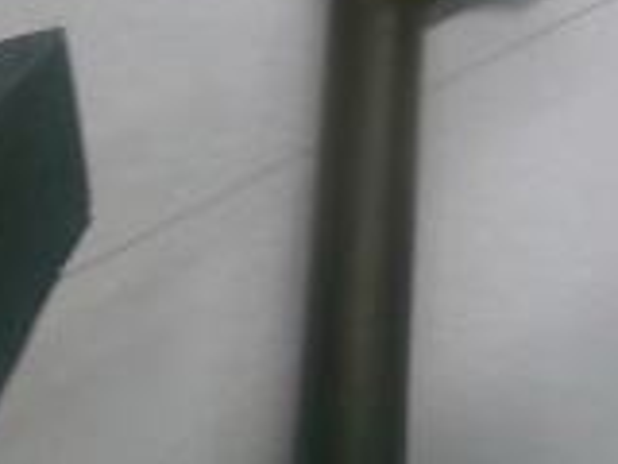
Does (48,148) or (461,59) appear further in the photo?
(461,59)

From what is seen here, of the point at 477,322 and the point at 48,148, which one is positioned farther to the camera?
the point at 477,322

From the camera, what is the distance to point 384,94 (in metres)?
0.156

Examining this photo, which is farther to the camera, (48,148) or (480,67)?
(480,67)

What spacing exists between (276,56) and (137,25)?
2.8cm

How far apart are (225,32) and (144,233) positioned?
4.3cm

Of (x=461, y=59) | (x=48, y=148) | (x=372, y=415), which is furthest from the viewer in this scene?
(x=461, y=59)

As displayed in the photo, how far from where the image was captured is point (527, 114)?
16.7 cm

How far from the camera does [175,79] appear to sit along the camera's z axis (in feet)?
0.533

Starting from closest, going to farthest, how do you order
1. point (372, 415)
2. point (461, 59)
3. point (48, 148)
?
1. point (48, 148)
2. point (372, 415)
3. point (461, 59)

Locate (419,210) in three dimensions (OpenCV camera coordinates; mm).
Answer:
(22, -4, 162)

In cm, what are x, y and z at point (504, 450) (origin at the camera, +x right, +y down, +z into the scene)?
(3.6, 4.0, 15.6)

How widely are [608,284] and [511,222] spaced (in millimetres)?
23

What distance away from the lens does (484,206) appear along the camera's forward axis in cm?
16.4

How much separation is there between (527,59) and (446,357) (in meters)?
0.063

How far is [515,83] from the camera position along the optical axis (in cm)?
16.8

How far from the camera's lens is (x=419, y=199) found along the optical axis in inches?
6.41

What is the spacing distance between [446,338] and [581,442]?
0.105 ft

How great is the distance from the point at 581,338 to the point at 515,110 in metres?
0.047

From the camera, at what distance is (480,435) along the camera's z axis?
0.157 meters

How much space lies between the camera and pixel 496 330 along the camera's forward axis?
0.160 meters

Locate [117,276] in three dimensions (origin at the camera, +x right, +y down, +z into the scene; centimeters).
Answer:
(-3.4, 0.8, 15.6)

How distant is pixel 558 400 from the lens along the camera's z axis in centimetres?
15.9
